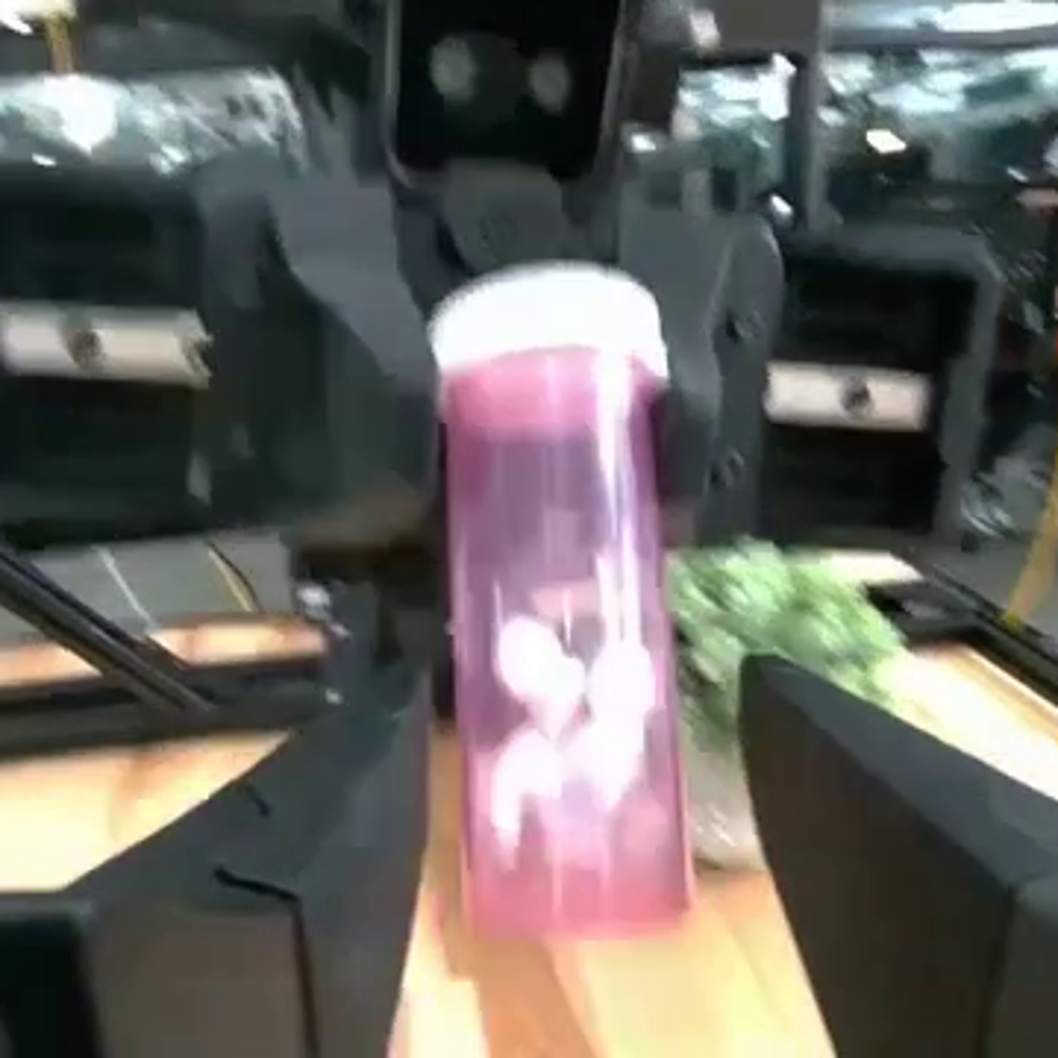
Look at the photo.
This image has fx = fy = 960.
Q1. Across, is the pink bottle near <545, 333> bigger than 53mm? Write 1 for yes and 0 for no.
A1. 0

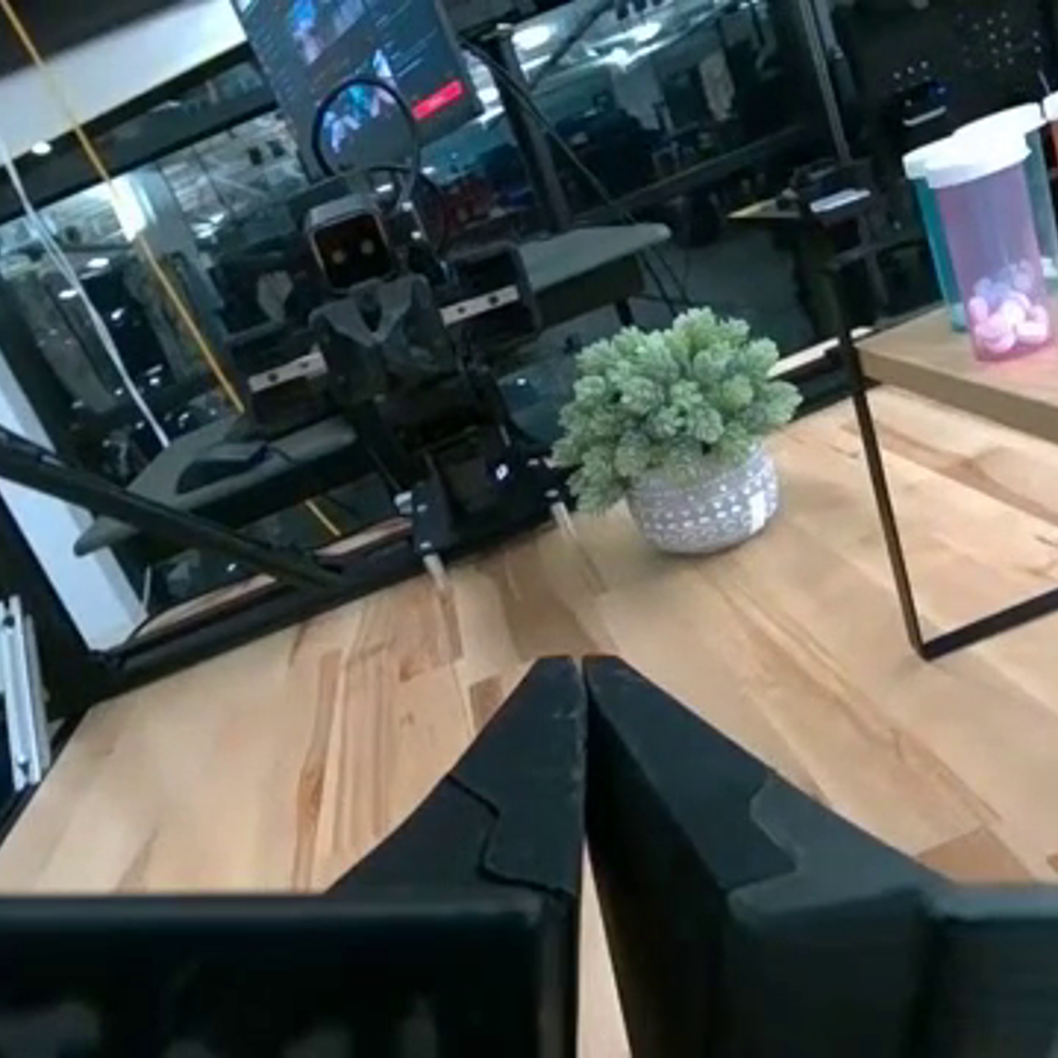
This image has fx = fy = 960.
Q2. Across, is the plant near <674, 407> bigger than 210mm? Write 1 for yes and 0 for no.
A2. 0

